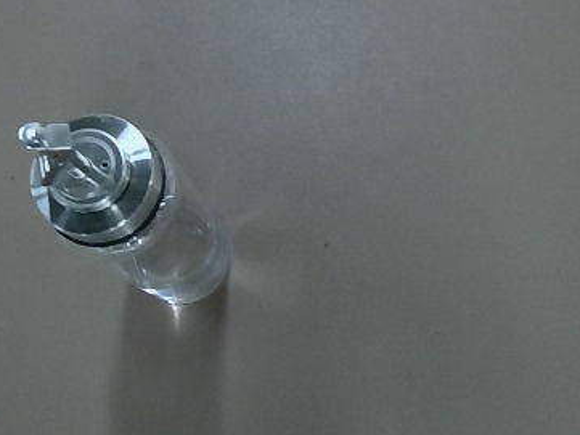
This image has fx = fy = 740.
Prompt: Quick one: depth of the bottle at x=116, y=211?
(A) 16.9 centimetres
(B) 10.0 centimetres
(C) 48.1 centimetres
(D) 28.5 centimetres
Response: D

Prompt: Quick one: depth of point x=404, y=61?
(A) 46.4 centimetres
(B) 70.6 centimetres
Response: A

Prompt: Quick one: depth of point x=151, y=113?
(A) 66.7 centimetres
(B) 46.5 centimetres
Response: B

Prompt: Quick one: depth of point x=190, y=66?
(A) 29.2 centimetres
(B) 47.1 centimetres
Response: B

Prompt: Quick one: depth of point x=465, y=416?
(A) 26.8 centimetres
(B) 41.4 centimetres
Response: B

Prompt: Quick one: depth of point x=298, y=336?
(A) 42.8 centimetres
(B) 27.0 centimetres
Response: A

